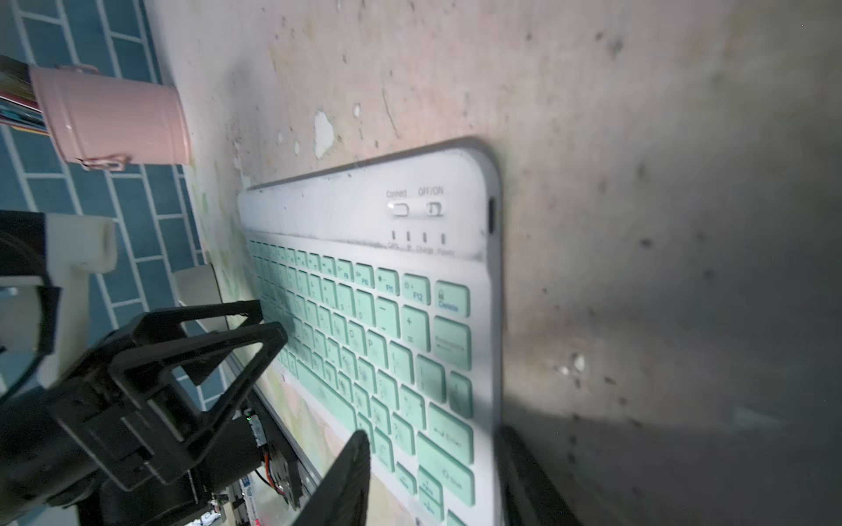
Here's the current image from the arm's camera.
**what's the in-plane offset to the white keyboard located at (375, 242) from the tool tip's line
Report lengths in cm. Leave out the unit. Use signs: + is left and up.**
[+2.0, +4.7]

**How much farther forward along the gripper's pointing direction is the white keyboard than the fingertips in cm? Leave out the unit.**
4.4

